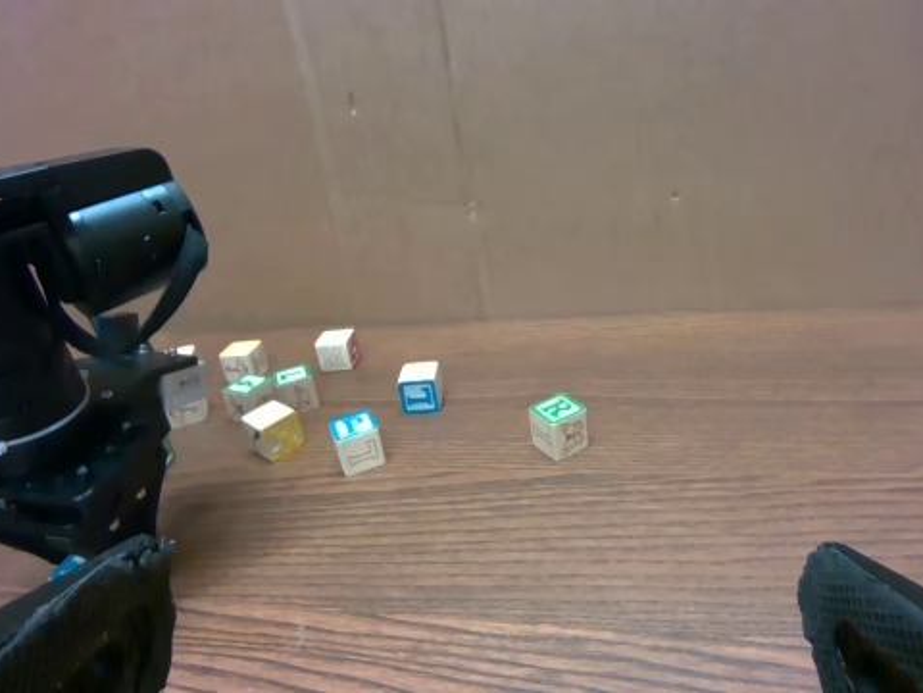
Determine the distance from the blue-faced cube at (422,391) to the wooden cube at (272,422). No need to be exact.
11 cm
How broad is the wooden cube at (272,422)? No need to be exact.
4 cm
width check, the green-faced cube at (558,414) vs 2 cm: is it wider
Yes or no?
yes
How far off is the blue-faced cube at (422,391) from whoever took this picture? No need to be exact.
49 cm
